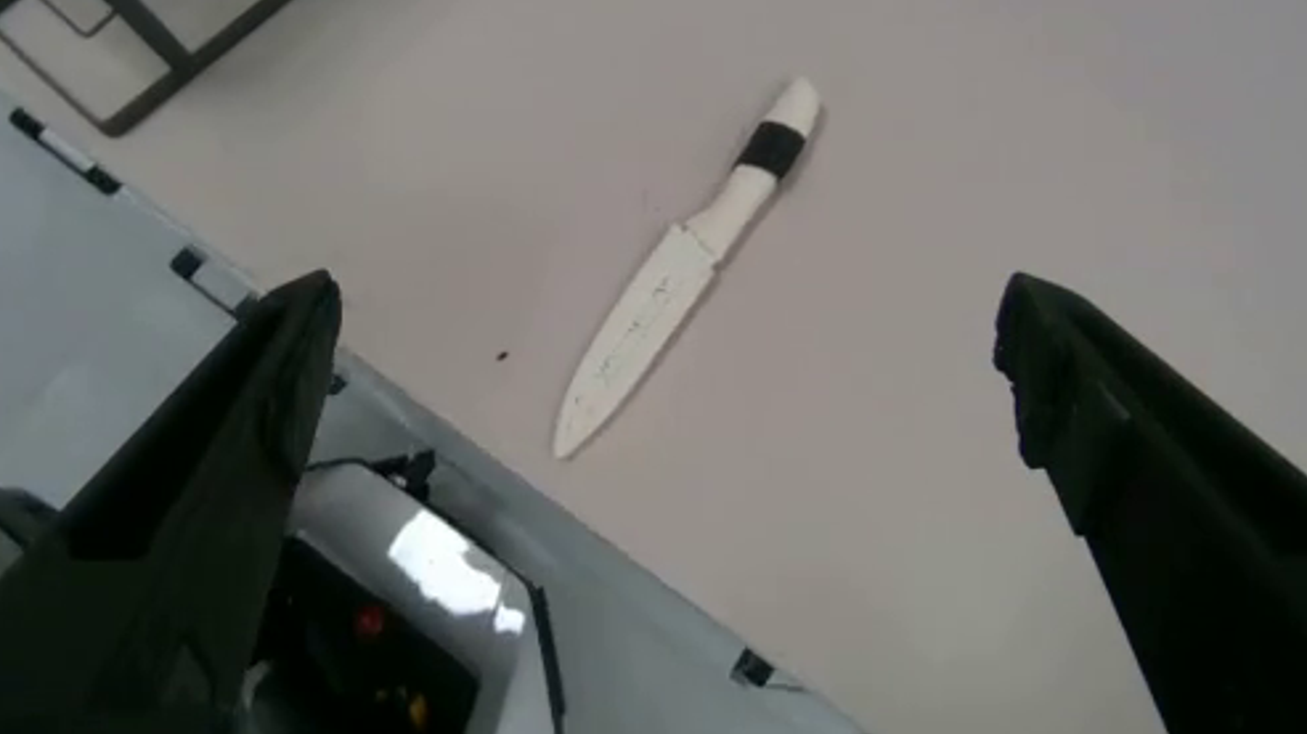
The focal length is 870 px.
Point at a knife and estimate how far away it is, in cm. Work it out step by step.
Location: (674, 279)
Opposite edges: (554, 444), (811, 87)
Span in the image = √((811 - 554)² + (444 - 87)²) = 440 px
True span ≈ 19.4 cm
Depth = focal length × true span / span in the image = 870 × 19.4 / 440 = 38.4 cm
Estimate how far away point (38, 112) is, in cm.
42.8
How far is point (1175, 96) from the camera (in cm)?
38.7
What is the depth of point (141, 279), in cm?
126.0
